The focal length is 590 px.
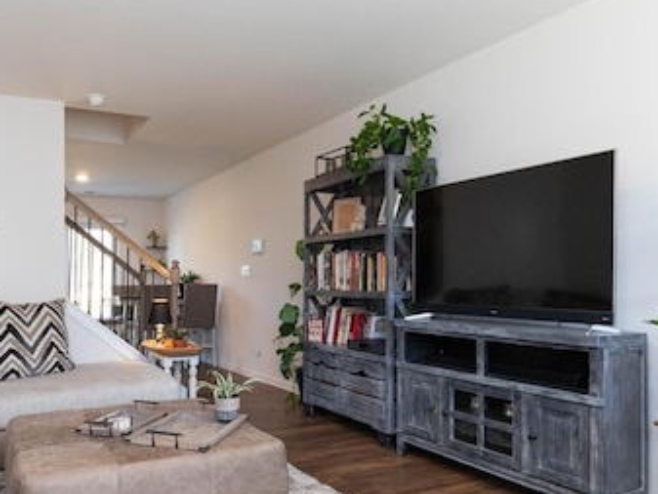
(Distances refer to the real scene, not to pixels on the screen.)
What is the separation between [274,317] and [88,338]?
2052mm

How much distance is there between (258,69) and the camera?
366cm

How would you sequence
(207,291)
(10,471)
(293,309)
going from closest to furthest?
(10,471) < (293,309) < (207,291)

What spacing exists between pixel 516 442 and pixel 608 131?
1.46 m

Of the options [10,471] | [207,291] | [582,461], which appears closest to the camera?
[10,471]

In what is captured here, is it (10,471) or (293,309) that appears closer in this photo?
(10,471)

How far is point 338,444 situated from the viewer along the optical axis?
3.55m

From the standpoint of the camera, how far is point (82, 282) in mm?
5354

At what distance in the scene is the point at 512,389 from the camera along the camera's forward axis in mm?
2798

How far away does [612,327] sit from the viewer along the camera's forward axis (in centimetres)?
272

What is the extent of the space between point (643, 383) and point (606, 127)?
3.77ft

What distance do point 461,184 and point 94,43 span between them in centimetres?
210

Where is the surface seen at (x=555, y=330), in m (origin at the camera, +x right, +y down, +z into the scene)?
(0.97, 0.38, 2.74)

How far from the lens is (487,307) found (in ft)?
10.4

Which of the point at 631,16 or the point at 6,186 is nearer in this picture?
the point at 631,16

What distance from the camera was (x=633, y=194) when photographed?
2861mm

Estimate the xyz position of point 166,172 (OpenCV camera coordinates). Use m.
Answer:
(-1.95, -0.87, 7.00)

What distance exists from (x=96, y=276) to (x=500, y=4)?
167 inches

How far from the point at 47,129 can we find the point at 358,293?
2.43 metres

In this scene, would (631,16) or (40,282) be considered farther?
(40,282)

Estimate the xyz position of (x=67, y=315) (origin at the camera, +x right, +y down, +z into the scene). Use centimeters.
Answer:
(-178, 46, 381)

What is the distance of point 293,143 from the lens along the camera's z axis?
5.34 meters

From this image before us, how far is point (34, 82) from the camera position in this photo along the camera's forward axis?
3672 millimetres
